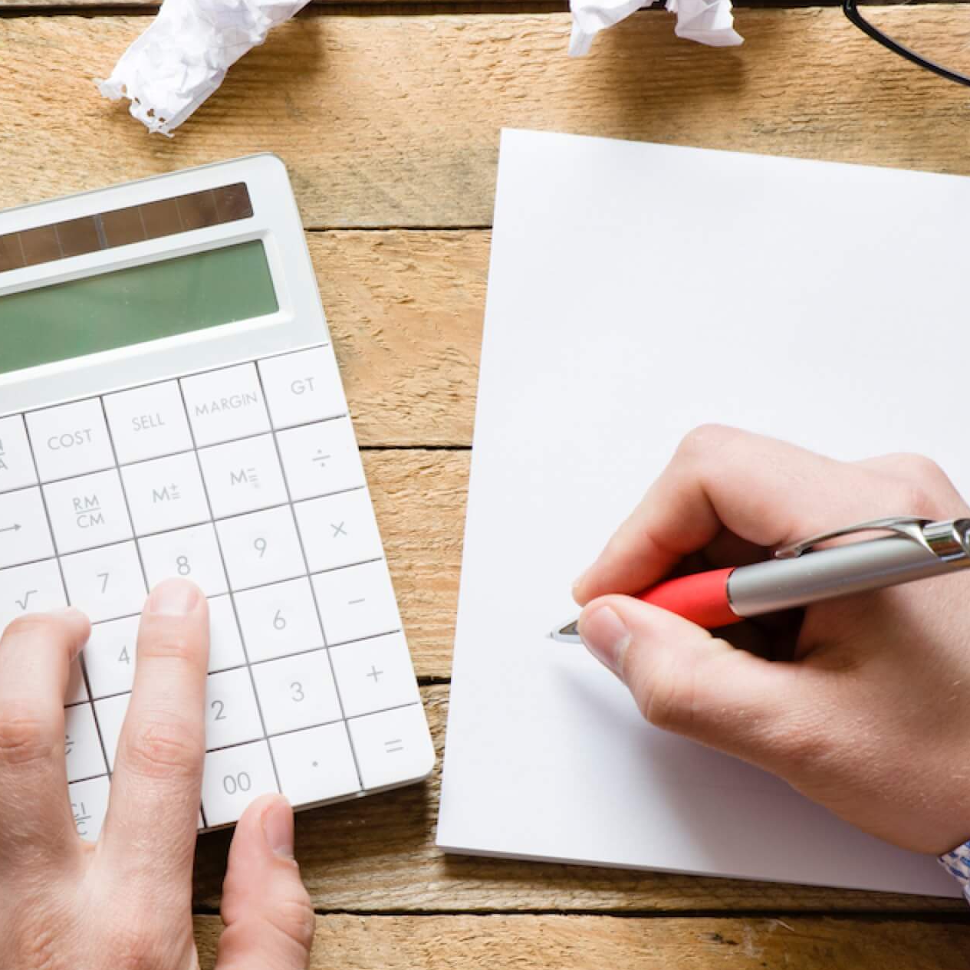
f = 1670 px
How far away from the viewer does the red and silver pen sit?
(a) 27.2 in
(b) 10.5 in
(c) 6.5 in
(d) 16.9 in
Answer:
d
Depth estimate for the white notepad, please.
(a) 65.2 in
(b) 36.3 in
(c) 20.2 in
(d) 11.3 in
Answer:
c
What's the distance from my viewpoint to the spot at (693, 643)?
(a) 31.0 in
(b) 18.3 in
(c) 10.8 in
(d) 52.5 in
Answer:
b
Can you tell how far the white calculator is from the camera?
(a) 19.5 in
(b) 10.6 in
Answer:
a
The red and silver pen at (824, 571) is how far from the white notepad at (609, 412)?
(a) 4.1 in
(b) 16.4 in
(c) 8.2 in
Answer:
a
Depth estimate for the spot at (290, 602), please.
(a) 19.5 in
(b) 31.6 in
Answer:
a
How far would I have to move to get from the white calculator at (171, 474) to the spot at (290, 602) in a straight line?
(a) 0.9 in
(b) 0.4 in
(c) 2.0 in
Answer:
c
